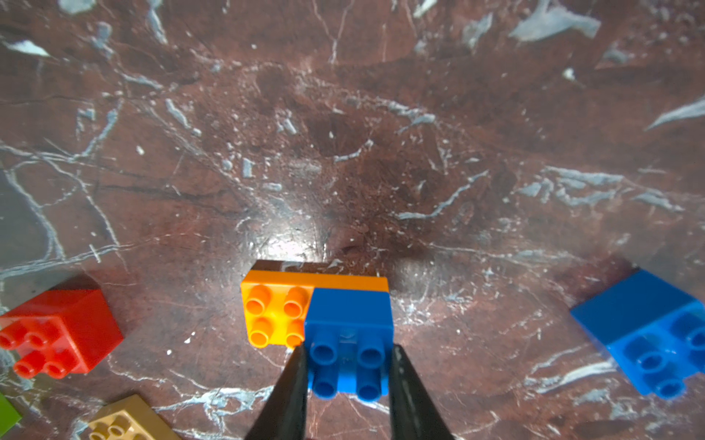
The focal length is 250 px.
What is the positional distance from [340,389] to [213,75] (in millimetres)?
116

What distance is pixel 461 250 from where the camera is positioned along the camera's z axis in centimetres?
10.5

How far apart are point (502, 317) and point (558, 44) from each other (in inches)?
4.03

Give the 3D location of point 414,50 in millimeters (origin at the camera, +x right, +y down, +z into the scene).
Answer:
(23, -52, 83)

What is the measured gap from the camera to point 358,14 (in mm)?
81

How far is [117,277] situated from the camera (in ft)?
0.402

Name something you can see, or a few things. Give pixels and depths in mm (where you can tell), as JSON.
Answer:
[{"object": "blue brick", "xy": [349, 324], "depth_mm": 84}, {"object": "tan brick", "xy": [125, 421], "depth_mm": 144}, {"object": "orange brick", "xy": [273, 315], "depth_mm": 108}, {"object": "lime green brick", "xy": [7, 415]}]

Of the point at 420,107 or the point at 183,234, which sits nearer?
the point at 420,107

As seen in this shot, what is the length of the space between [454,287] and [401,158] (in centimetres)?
6.0

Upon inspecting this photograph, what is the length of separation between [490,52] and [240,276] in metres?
0.129

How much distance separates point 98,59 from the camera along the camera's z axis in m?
0.090

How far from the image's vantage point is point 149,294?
0.410 ft

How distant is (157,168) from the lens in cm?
10.3

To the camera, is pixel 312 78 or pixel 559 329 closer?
pixel 312 78

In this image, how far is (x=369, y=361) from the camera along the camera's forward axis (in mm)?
81

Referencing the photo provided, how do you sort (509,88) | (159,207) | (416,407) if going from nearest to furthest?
1. (416,407)
2. (509,88)
3. (159,207)

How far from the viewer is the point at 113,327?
131mm

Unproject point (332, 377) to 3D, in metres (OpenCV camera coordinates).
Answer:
(-0.005, 0.051, 0.084)
